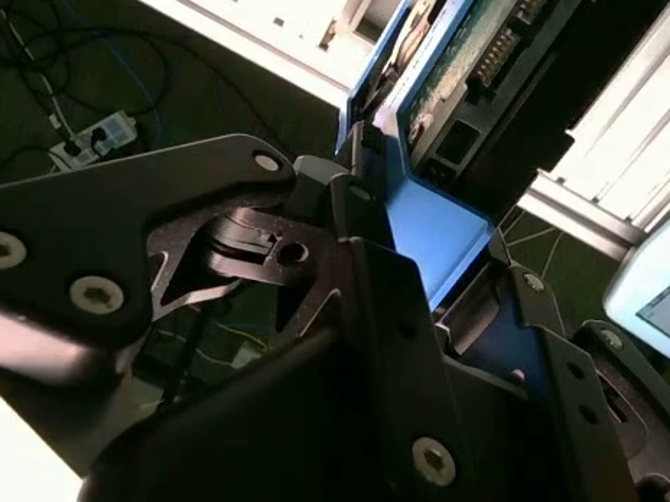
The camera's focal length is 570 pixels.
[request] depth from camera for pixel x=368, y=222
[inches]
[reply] 4.3 in
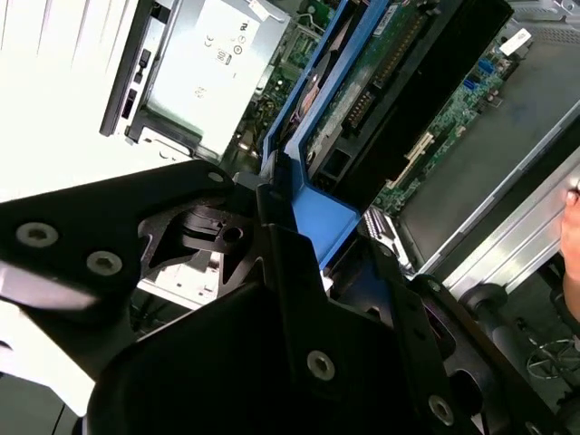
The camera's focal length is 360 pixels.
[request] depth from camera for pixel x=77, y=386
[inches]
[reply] 2.5 in
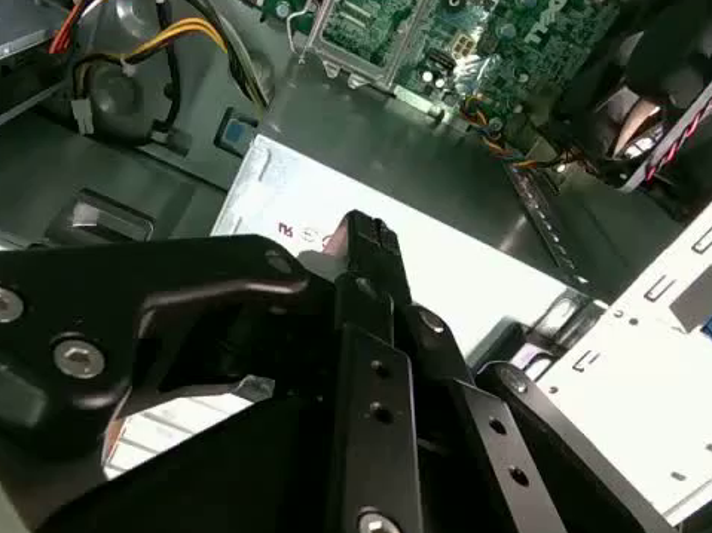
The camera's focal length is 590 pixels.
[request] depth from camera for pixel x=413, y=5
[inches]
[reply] 11.9 in
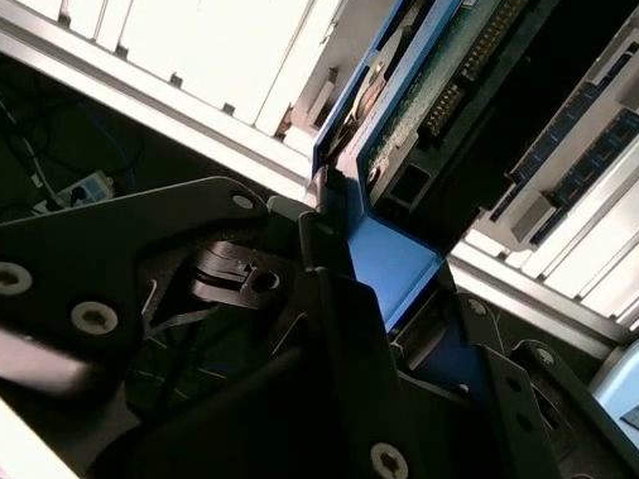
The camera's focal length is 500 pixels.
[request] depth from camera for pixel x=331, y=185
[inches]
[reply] 6.1 in
